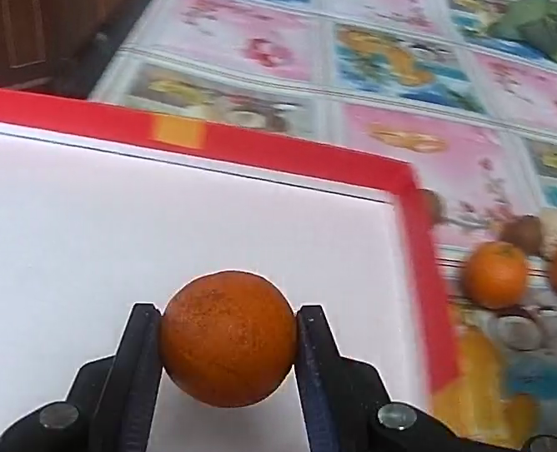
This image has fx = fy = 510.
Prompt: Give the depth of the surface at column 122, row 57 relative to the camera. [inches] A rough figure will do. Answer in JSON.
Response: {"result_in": 13}

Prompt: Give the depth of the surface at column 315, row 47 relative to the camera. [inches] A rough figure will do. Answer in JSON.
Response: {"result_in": 16}

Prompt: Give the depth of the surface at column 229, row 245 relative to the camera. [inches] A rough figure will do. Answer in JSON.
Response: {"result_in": 9}

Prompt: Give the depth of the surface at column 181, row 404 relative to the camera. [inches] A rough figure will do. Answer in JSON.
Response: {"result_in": 7}

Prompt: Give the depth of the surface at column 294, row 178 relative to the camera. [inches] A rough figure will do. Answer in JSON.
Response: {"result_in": 11}

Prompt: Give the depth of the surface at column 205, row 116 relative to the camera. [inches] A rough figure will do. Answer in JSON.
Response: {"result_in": 12}

